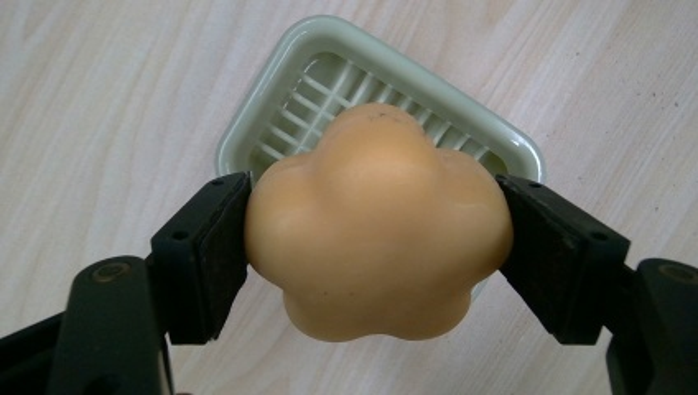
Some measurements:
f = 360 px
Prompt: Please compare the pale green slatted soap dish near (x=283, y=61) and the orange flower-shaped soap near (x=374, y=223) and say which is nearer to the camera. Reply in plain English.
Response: It's the orange flower-shaped soap.

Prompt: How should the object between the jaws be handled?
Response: It should be held firmly but gently from opposite sides, as its smooth, rounded surface may slip.

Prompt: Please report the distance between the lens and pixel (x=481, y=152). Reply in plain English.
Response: The camera is 6.1 in from pixel (x=481, y=152).

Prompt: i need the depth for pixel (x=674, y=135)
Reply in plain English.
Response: About 6.9 in.

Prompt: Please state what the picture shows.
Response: The picture shows a black gripper holding a pale orange, flower-shaped object, apparently a bar of soap, above a pale green slatted dish on a light wood-grain surface.

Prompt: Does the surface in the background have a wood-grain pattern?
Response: Yes, the surface displays a light wood-grain pattern.

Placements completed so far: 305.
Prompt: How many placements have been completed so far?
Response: A total of 305 placements have been completed so far.

